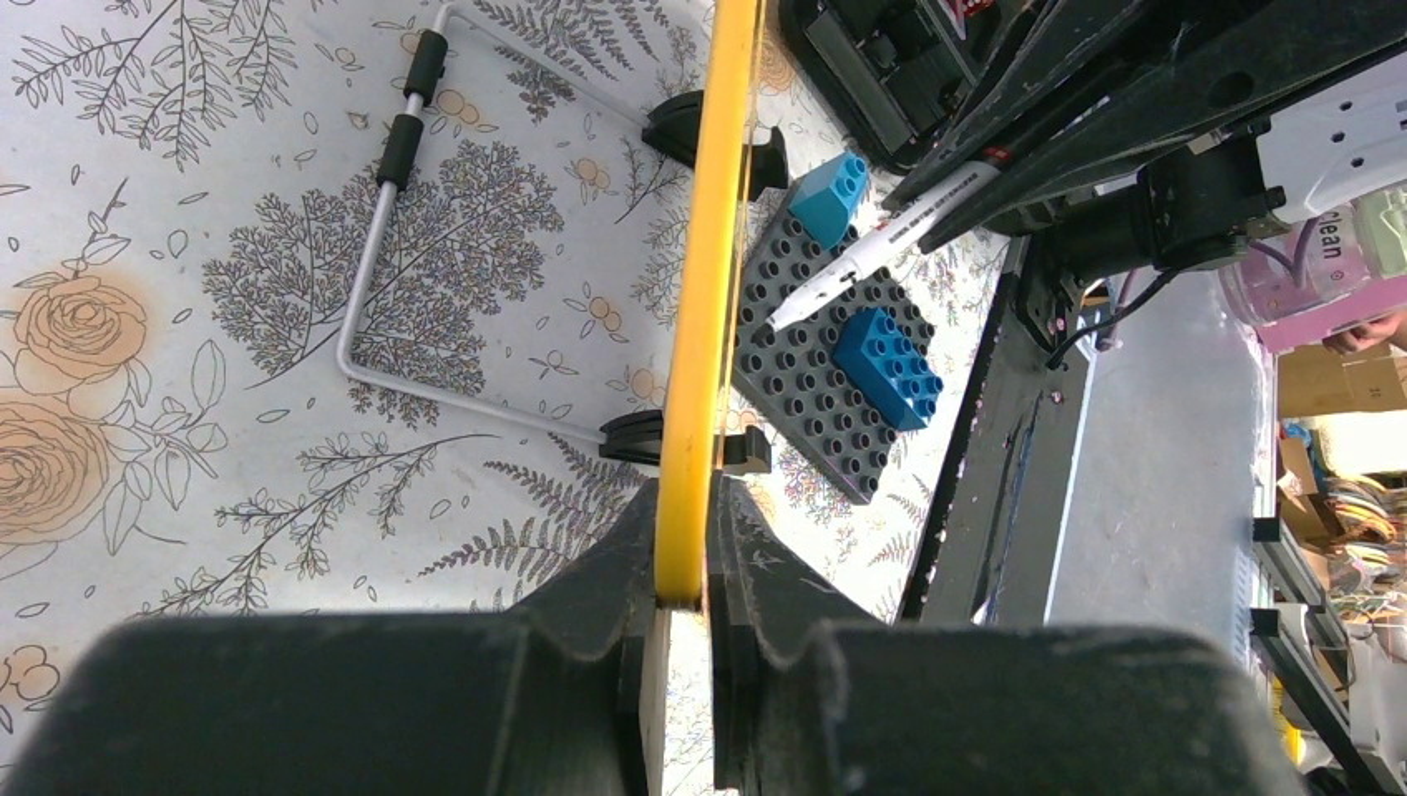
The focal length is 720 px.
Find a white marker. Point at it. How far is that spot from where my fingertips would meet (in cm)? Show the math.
Where the fingertips would meet: pixel (696, 495), depth ≈ 14.9 cm
White marker: pixel (891, 236), depth ≈ 19.7 cm
Forward = object depth − fingertip depth = 19.7 − 14.9 = 4.8 cm
Right of the fingertips ≈ 5.3 cm
Down from the fingertips ≈ -6.6 cm
Distance = √(forward² + right² + down²) = √(4.8² + 5.3² + (-6.6)²) = 9.7 cm
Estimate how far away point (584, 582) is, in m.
0.088
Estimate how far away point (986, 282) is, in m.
0.504
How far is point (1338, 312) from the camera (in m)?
0.830
